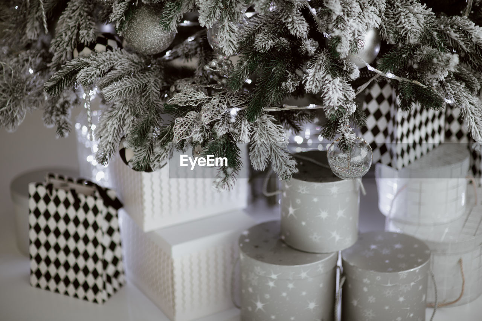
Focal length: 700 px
### The round box lid at (281, 254): how long?
[A] 0.12 m [B] 0.17 m [C] 0.37 m [D] 0.25 m
B

### The gift box at (173, 194): how long?
[A] 0.14 m [B] 0.07 m [C] 0.27 m
C

### The black and white diamond patterned gift bag at (75, 238): how long?
[A] 0.44 m [B] 0.27 m
B

### Can you estimate how wide the silver glitter ornament ball at (147, 30) actually is?
[A] 0.13 m [B] 0.09 m
B

